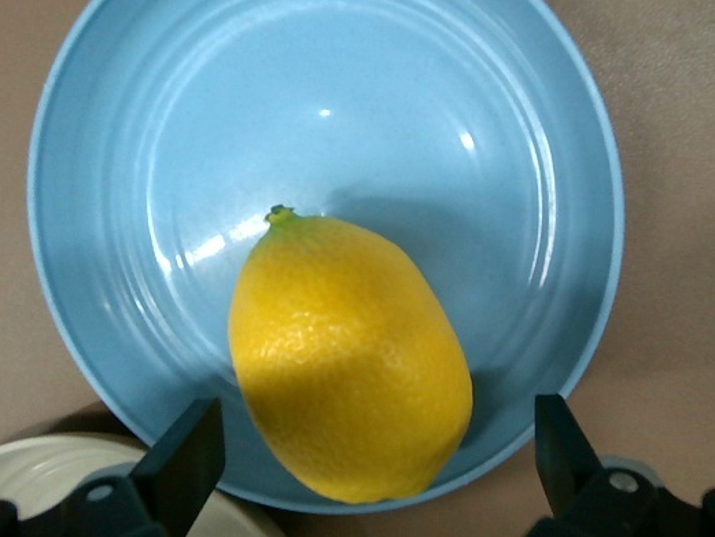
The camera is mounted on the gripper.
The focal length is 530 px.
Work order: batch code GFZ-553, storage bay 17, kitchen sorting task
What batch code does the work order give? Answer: GFZ-553
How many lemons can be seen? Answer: One lemon
State the distance between the gripper fingertips and the plate at (177, 70). Answer in inches. Digits only. Answer: 5.3
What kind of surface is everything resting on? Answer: Everything is on a plain brown surface.
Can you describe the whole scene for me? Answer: A yellow lemon with a greenish stem end rests on a round, shiny light blue plate. Part of a cream-coloured round dish shows at the lower left, and two black gripper fingers reach in from the bottom corners.
